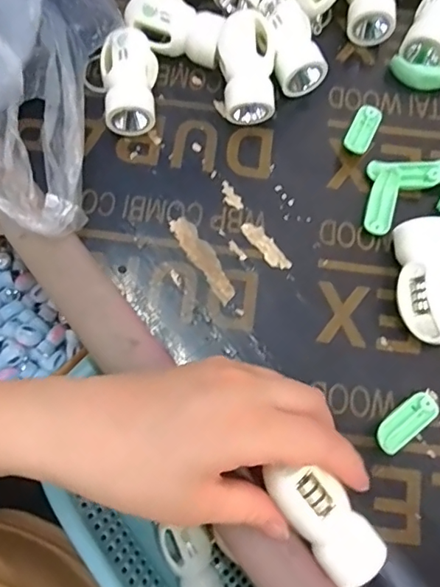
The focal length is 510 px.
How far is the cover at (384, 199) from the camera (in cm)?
30.8
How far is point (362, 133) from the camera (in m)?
0.32
